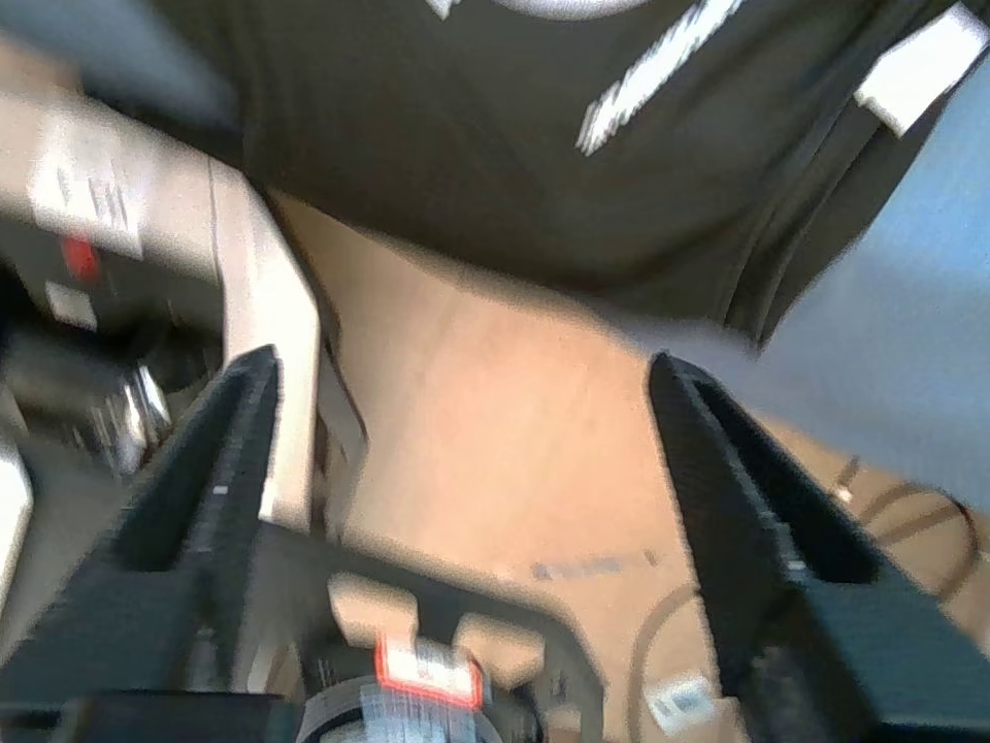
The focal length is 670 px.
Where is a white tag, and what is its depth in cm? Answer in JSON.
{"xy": [918, 70], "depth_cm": 24.9}
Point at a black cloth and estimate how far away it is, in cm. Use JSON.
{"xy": [414, 109], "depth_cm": 28.8}
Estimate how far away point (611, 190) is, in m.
0.287
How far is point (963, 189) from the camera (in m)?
0.258
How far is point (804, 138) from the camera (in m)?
0.256
